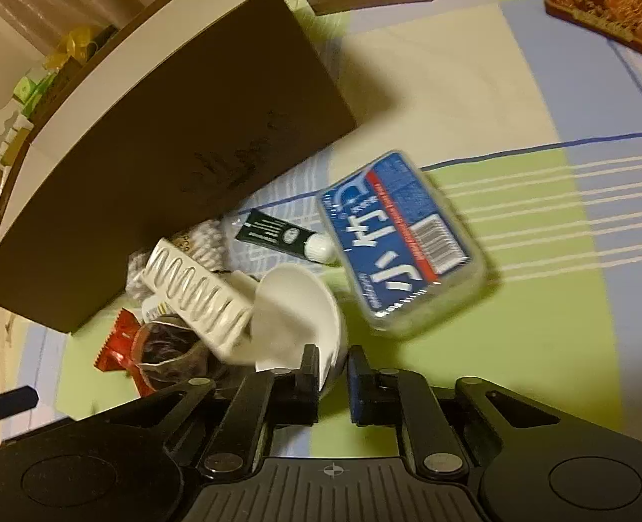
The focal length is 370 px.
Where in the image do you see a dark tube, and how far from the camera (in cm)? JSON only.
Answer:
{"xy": [279, 231], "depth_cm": 22.3}

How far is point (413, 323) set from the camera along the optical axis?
6.37 inches

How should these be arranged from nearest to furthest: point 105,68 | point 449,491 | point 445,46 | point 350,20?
1. point 449,491
2. point 445,46
3. point 350,20
4. point 105,68

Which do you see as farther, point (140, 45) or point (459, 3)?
point (140, 45)

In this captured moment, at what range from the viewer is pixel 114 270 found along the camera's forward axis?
0.273 m

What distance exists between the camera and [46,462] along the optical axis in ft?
0.150

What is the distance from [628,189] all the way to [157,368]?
263mm

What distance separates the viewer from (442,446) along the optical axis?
6.1 cm

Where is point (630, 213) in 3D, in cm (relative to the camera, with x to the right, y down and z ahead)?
(15.6, -2.5, 14.0)

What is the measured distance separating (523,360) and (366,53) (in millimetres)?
262

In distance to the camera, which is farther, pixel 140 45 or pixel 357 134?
pixel 140 45

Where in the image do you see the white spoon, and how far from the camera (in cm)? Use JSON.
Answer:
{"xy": [294, 314], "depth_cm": 14.5}

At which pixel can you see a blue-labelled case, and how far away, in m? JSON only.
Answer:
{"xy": [398, 244], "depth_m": 0.162}

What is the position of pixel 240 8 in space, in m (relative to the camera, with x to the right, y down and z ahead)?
(-0.042, -0.128, 0.156)

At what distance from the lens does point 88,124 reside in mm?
387

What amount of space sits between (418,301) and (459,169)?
0.298ft

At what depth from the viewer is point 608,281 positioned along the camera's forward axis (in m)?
0.136

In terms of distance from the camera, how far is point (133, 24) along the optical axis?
0.316 metres

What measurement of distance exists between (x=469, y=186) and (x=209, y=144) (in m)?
0.156

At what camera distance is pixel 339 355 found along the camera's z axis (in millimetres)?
126
